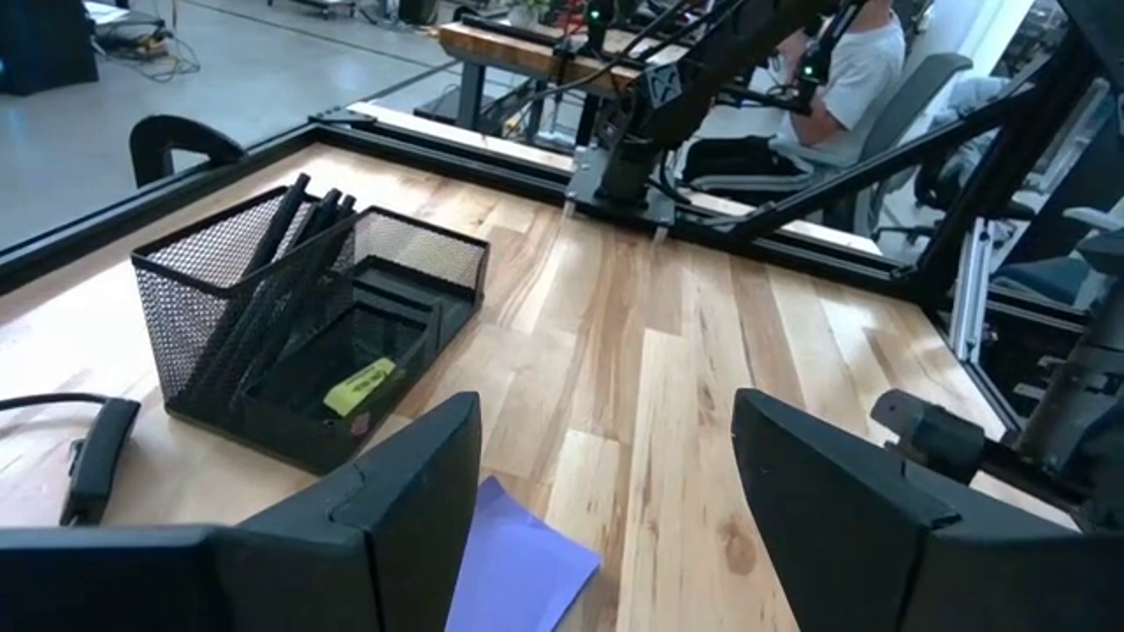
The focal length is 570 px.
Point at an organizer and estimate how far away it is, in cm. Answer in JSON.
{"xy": [364, 299], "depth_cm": 36.6}
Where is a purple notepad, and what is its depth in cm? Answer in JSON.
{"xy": [529, 569], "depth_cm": 28.3}
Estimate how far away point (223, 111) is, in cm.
284.3
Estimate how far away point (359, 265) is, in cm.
46.4
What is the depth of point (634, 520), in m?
0.32
